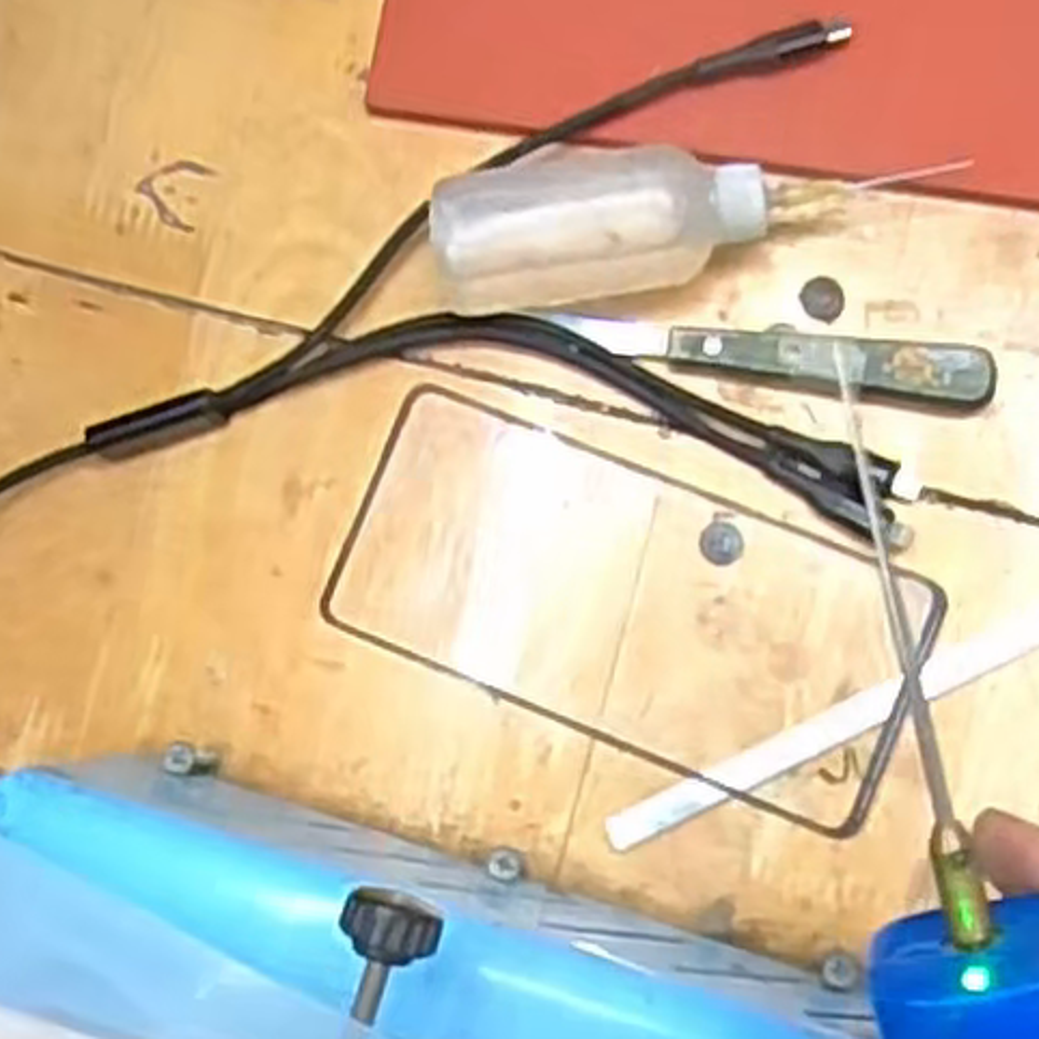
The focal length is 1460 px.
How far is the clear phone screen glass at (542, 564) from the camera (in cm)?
38.8
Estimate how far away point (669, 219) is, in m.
0.361
